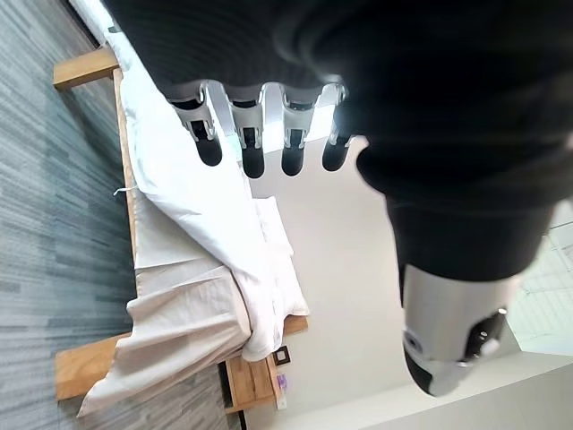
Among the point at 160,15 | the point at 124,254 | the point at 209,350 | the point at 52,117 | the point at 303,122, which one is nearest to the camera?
the point at 160,15

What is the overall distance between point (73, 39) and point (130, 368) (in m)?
1.497

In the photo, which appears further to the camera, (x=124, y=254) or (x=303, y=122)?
(x=124, y=254)

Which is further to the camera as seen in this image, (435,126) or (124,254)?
(124,254)

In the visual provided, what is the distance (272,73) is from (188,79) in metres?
0.026

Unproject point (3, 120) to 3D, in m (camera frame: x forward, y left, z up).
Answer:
(0.816, 0.857, 0.327)

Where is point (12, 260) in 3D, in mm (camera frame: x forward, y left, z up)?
(740, 744, -78)

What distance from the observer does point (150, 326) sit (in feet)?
2.540

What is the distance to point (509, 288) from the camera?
0.280 feet

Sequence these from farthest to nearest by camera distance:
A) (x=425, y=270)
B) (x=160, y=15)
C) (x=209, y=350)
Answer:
(x=209, y=350), (x=425, y=270), (x=160, y=15)

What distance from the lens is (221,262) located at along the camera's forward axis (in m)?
0.842

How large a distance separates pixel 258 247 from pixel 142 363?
465 millimetres

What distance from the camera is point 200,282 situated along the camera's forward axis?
0.808 meters

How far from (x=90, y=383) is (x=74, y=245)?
1.551 ft

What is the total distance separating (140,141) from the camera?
0.944 meters

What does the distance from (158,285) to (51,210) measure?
466mm

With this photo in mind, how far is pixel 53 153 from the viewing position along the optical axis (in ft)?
3.247

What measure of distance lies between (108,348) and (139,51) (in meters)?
0.920

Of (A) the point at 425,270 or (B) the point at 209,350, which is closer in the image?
(A) the point at 425,270

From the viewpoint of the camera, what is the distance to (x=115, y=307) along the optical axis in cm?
109.2

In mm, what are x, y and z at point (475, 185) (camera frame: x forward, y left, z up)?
(65, -43, 10)

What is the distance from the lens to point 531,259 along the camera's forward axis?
8.0 cm

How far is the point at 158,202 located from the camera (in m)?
0.840
